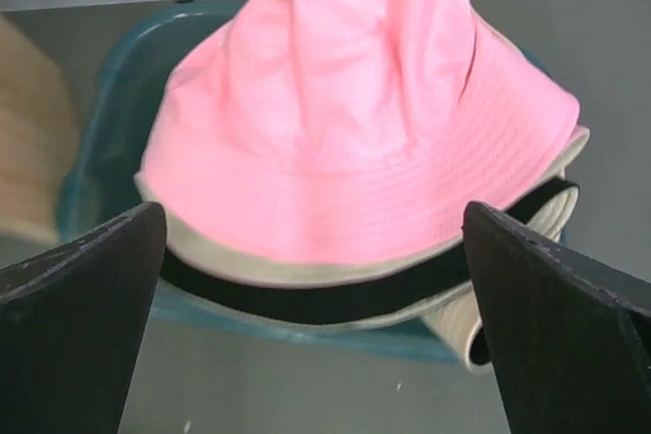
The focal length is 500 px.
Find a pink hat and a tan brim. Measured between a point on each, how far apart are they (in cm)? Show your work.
Pink hat: at (364, 103), depth ≈ 32.8 cm
Tan brim: at (218, 259), depth ≈ 35.3 cm
Difference in the image plane ≈ 14.9 cm
Depth difference = 35.3 - 32.8 = 2.5 cm
Straight-line distance = sqrt(difference in the image plane^2 + depth difference^2) = sqrt(14.9^2 + 2.5^2) = 15.1 cm
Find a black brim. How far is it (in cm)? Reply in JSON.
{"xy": [339, 300], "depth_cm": 32.6}
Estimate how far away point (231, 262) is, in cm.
34.9
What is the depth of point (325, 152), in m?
0.345
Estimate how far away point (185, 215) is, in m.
0.349
